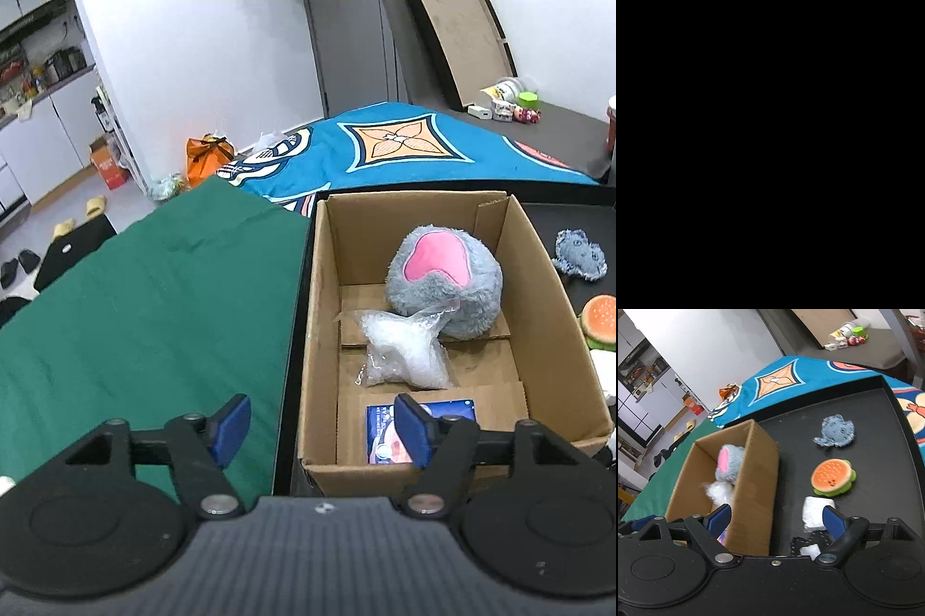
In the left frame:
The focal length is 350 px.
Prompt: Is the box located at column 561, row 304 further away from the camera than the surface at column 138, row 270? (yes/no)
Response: No.

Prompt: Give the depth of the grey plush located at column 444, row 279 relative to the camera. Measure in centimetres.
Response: About 21.6 cm.

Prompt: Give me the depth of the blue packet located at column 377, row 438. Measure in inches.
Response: I'd say 7.9 in.

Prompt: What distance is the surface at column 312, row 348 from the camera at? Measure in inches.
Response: 6.9 in or so.

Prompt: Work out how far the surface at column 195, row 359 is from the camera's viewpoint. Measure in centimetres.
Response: That's 31.7 cm.

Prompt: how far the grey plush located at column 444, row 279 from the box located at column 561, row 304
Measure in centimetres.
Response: Around 7.9 cm, point to point.

